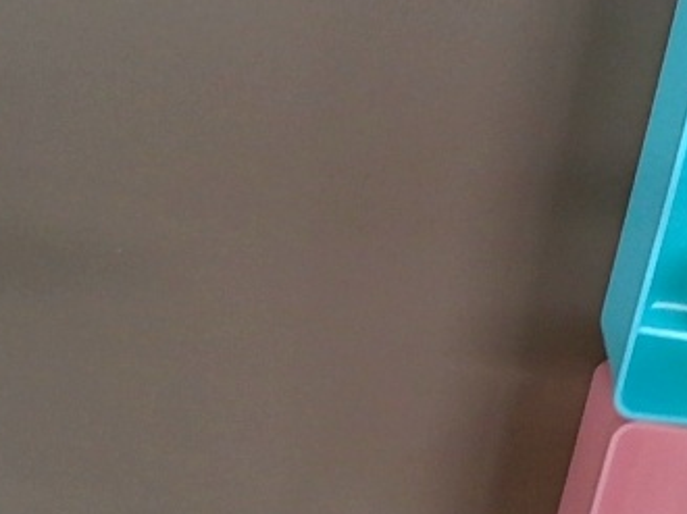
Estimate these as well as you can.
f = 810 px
Work out how far the spot at pixel (171,198) is from the camera's viewpoint.
Options: 108.6cm | 52.5cm
=> 52.5cm
How far is the spot at pixel (369,317) from where the picture was taken?
Options: 37.6cm | 53.8cm | 76.9cm
=> 53.8cm
is the spot at pixel (548,506) closer than 35cm to the camera
Options: Yes | No
=> No
Where along the depth axis is the spot at pixel (277,75), counting from the camera?
Options: 14.7cm | 8.0cm | 26.9cm | 49.2cm
=> 49.2cm
Depth estimate for the spot at pixel (425,148), please.
Options: 23.1cm | 33.8cm | 49.7cm | 15.7cm
=> 49.7cm
I need the actual distance from the spot at pixel (548,506) to the spot at pixel (277,75), not the on-screen one.
Options: 35.7cm | 70.4cm | 9.2cm | 18.1cm
=> 35.7cm
The spot at pixel (648,456) — depth?
Options: 111.4cm | 55.1cm | 225.2cm
=> 55.1cm
Compute the depth of the spot at pixel (465,7) in camera coordinates.
Options: 69.4cm | 46.7cm | 31.4cm
=> 46.7cm
